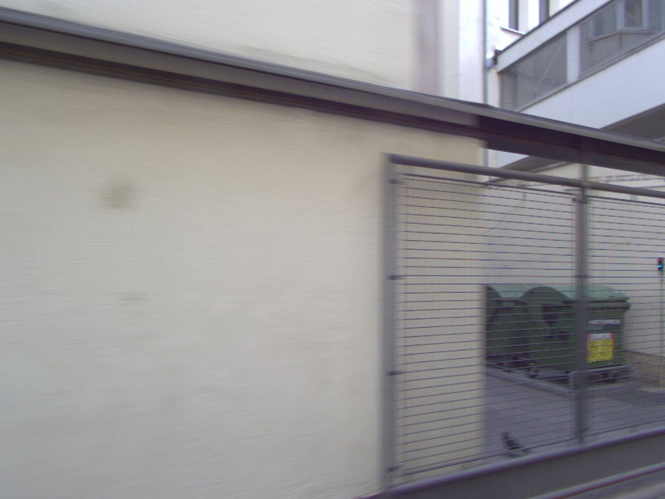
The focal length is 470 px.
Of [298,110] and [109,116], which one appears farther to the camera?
[298,110]

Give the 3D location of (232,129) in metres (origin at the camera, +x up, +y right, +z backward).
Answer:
(0.54, -0.47, -2.22)

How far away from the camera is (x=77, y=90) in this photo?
1949mm

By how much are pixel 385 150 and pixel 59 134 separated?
1.50 m

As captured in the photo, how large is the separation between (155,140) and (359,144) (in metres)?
0.99

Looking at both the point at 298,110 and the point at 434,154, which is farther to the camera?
the point at 434,154

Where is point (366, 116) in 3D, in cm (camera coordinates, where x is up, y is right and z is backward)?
(66, 18, -246)

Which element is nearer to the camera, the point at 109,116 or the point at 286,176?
the point at 109,116

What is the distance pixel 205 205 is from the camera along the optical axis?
215 cm

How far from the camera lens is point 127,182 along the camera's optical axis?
202 centimetres

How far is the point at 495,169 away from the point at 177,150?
173 cm

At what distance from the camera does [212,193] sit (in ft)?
7.11

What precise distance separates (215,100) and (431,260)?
1373 mm

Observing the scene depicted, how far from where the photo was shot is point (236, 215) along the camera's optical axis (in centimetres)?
221

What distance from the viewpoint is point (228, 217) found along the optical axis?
7.24 ft

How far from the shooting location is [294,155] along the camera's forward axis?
7.61 feet

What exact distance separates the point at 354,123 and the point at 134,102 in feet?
3.42

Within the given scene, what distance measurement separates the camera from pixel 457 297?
8.80ft

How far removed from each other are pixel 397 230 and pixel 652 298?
639 cm

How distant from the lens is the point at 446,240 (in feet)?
8.83

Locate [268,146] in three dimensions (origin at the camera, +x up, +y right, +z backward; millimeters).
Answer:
(474, -306, -2275)

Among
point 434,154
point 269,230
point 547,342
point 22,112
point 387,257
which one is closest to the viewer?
point 22,112

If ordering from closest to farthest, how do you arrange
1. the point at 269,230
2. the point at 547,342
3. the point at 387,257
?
the point at 269,230 → the point at 387,257 → the point at 547,342
